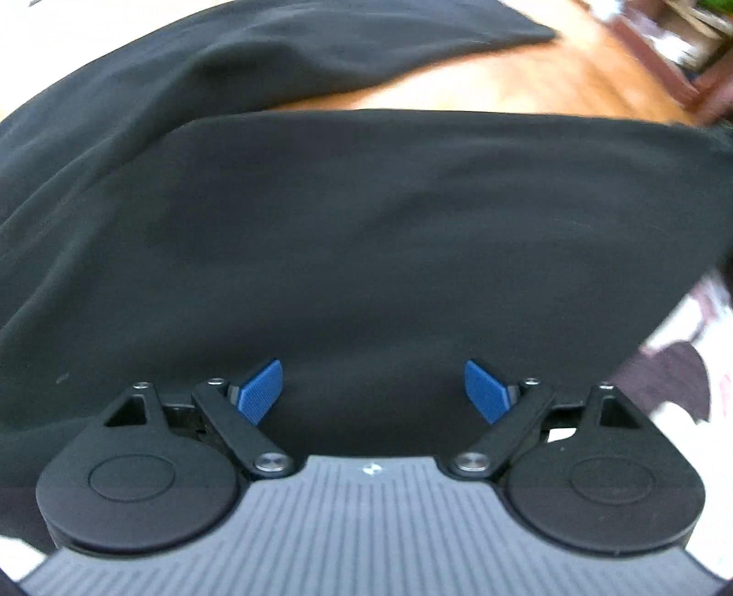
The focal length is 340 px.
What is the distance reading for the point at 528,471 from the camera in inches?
2.21

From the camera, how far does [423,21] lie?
32.8 cm

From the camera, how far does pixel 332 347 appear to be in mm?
169

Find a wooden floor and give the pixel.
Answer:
(527, 83)

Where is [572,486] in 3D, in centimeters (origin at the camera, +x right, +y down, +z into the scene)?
(3.9, 3.5, 5.1)

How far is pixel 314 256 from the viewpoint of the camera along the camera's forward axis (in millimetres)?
182

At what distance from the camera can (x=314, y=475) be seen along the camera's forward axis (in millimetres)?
60

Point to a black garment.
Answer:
(366, 239)

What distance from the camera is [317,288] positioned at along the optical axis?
0.579ft

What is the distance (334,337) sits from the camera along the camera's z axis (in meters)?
0.17

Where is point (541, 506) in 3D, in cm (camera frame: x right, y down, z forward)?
(3.0, 3.6, 4.8)

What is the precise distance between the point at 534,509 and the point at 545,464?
1.2cm

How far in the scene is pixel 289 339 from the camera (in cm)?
16.9
